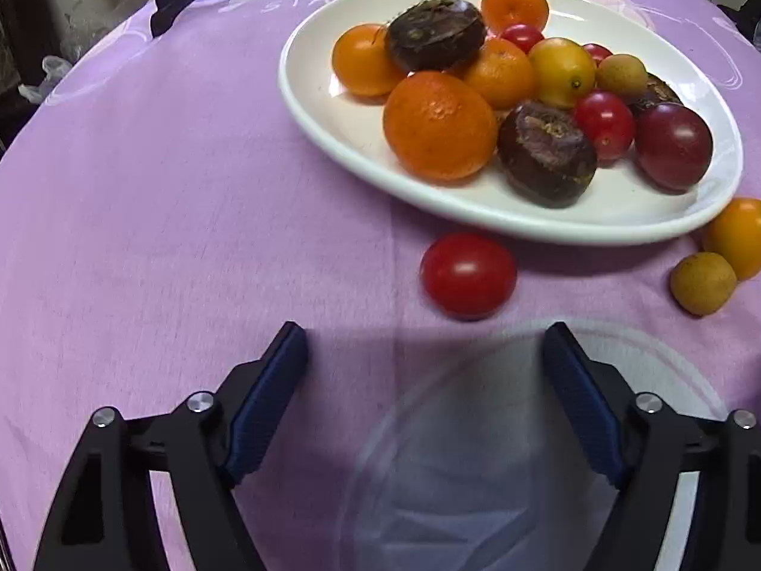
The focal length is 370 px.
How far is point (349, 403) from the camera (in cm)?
10.7
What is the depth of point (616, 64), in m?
0.142
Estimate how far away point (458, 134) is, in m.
0.125
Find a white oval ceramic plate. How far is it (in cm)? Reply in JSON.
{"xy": [620, 210], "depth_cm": 14.0}
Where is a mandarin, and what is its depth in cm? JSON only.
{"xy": [437, 124], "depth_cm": 12.3}
